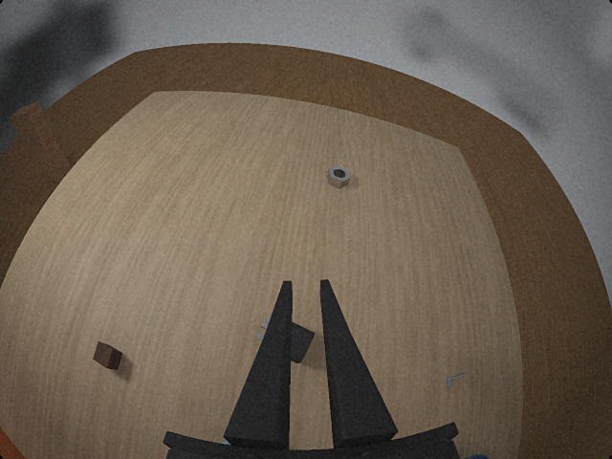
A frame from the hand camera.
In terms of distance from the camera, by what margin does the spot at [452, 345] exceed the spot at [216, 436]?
0.100 metres
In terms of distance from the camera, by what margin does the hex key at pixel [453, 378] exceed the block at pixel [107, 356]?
0.063 metres
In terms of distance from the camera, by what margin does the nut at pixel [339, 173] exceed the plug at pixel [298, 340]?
0.209 metres
